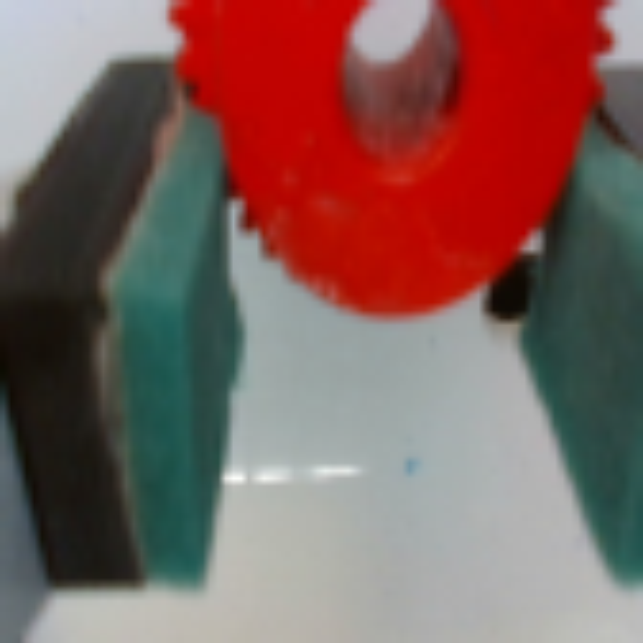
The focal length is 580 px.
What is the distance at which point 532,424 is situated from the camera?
0.313 metres

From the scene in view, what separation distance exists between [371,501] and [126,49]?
277 mm

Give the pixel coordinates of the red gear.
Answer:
[386, 156]

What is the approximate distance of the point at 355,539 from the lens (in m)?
0.319

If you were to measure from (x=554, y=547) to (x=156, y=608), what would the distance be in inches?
9.85

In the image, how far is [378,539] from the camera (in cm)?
31.9

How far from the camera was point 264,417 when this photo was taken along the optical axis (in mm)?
307

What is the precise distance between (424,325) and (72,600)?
268 millimetres

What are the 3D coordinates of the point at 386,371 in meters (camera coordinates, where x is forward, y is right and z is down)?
(0.305, 0.032, 0.026)

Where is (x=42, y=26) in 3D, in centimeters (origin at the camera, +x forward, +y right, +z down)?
(26.2, -14.5, -15.2)

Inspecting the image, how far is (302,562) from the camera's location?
322mm

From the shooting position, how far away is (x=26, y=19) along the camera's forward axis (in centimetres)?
26.1

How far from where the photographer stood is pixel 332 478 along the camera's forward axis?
312 mm

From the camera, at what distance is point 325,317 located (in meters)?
0.297

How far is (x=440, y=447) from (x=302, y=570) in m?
0.109
